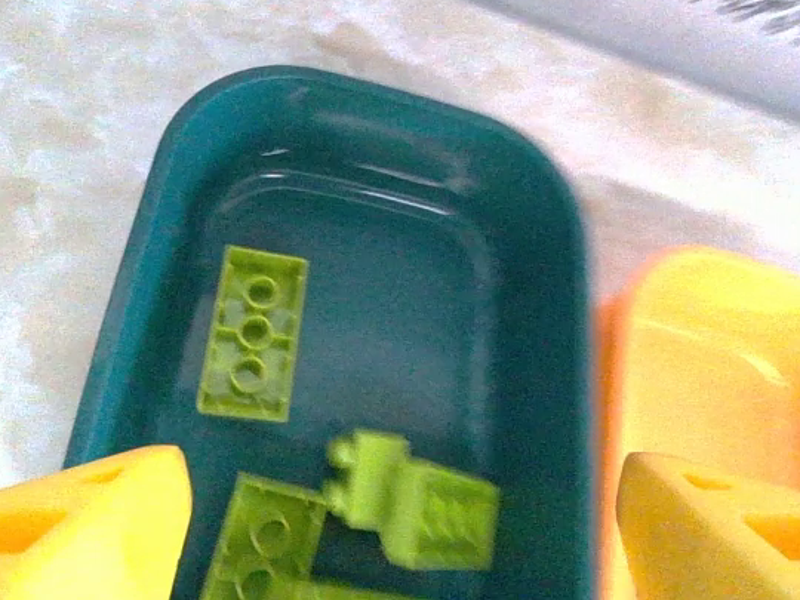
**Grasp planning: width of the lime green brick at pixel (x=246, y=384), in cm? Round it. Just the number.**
3

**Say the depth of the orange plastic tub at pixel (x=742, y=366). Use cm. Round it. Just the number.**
31

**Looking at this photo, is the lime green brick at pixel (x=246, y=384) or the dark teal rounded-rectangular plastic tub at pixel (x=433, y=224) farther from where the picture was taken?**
dark teal rounded-rectangular plastic tub

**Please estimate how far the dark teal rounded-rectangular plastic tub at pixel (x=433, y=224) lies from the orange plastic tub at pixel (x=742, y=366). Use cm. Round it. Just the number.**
19

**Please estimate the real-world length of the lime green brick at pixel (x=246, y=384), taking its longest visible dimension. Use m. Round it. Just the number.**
0.06

